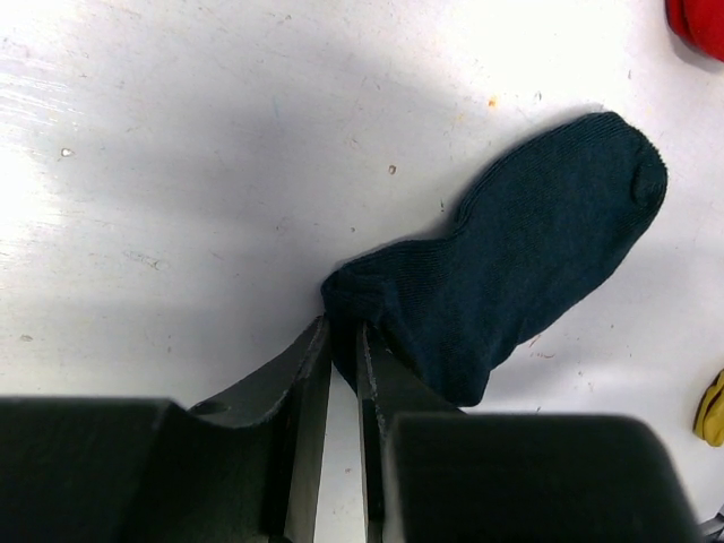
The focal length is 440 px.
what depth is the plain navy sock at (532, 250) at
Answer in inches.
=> Approximately 7.0 inches.
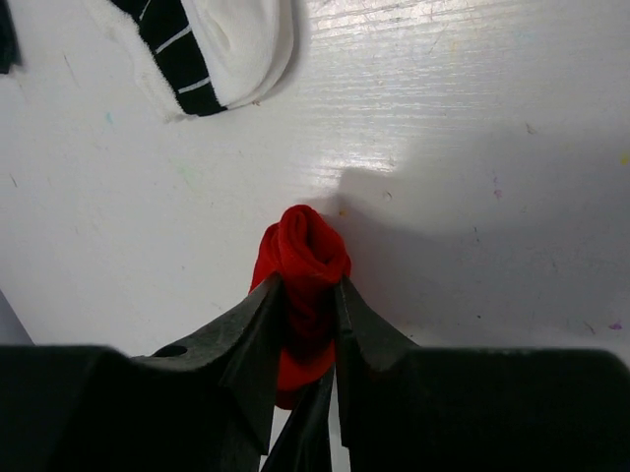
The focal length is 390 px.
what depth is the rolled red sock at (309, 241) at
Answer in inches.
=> Approximately 5.7 inches.
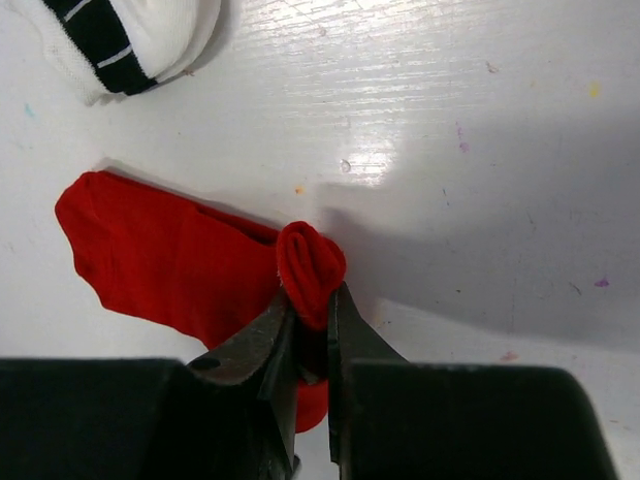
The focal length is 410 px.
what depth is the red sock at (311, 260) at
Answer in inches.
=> Approximately 5.3 inches.
